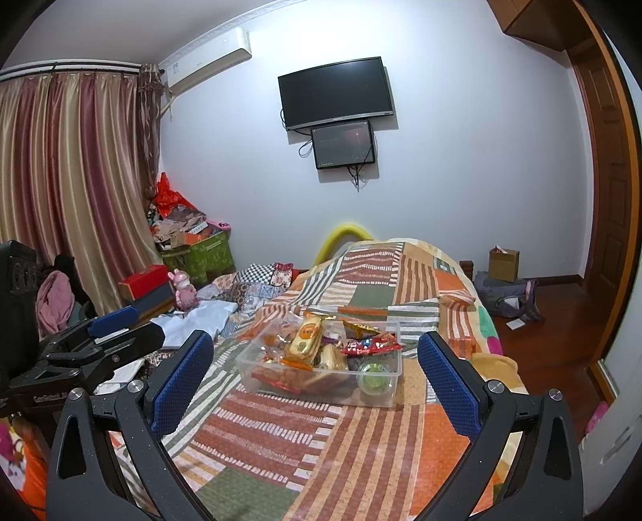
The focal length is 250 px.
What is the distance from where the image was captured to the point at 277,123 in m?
1.58

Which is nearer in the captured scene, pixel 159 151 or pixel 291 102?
pixel 291 102

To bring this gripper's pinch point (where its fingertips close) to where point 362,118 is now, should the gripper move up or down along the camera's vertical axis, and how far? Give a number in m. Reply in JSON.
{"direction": "up", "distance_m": 0.989}

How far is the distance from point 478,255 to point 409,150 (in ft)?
2.92

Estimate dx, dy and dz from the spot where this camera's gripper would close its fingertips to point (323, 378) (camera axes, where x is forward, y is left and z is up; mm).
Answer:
(204, -13, -126)

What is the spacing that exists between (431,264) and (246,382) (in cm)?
69.7

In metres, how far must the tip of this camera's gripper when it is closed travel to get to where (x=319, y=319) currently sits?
0.26

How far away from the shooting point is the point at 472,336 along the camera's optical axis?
44.7 cm

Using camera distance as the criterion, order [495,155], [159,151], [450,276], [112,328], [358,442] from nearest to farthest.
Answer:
1. [112,328]
2. [358,442]
3. [450,276]
4. [495,155]
5. [159,151]

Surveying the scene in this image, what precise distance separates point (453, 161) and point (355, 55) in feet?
3.28

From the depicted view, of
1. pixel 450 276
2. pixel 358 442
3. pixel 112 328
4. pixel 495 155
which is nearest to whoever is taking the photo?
pixel 112 328

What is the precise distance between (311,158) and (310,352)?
154.2cm

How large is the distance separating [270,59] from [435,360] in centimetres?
209.4

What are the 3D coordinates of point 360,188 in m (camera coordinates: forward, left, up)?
(1.606, -0.314, 0.524)

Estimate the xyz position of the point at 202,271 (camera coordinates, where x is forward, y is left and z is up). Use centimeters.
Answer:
(166.4, 80.4, -4.1)

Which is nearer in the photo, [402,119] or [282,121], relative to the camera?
[402,119]

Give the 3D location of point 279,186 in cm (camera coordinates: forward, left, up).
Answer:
(175.7, 25.8, 59.2)

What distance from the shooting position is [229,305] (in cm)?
109.0

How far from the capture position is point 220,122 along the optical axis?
5.494 ft

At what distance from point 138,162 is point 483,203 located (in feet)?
9.17

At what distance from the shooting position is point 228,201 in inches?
75.66

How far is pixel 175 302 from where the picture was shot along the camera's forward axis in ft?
3.98

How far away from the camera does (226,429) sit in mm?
303

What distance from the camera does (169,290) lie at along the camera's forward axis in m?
1.22

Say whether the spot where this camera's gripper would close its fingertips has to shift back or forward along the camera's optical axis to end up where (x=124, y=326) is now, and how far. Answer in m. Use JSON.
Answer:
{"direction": "forward", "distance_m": 0.055}

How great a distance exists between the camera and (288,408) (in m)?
0.34

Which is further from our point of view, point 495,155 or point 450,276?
point 495,155
